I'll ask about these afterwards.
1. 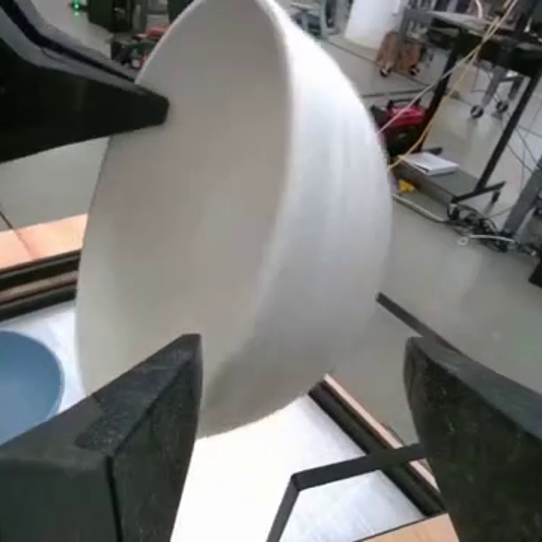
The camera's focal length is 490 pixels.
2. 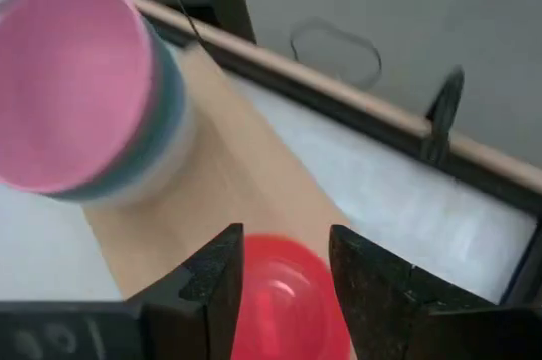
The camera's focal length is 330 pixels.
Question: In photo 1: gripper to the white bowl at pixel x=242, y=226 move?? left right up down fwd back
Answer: 0.019m to the left, 0.004m up and 0.097m forward to get there.

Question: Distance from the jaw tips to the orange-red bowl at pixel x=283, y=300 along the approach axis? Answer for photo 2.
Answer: Around 0.114m to go.

